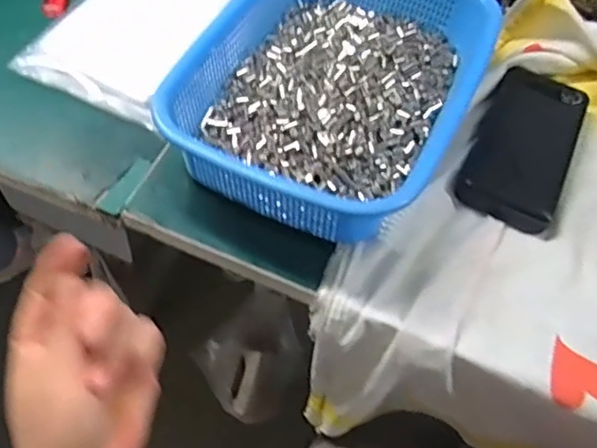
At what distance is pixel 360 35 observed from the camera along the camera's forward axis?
564 millimetres

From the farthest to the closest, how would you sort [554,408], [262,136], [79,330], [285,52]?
1. [285,52]
2. [262,136]
3. [554,408]
4. [79,330]

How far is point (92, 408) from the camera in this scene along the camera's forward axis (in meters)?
0.303

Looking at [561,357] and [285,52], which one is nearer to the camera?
[561,357]

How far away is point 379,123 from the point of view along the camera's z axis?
503mm

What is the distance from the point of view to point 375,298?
448mm

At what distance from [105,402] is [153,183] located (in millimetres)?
217

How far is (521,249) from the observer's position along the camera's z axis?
48.2 cm

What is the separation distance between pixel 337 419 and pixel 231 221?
189 millimetres

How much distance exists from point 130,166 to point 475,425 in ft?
1.109

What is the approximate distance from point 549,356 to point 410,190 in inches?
5.75

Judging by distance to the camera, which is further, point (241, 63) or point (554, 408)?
point (241, 63)

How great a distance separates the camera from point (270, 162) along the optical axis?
1.567 ft

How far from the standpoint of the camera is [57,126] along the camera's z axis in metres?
0.515

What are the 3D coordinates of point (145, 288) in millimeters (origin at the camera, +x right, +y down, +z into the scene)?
(-232, 95, 919)

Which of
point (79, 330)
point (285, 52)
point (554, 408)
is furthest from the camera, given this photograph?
point (285, 52)

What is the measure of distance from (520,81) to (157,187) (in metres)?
0.329

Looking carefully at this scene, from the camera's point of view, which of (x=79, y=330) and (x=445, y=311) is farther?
(x=445, y=311)

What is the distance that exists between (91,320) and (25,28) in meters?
0.398

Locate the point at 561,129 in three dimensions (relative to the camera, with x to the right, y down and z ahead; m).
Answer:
(0.218, -0.080, 0.530)

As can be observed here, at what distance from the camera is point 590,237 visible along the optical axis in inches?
19.39

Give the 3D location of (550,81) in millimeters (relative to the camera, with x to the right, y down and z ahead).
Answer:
(221, -127, 559)

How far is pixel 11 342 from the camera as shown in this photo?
1.040ft
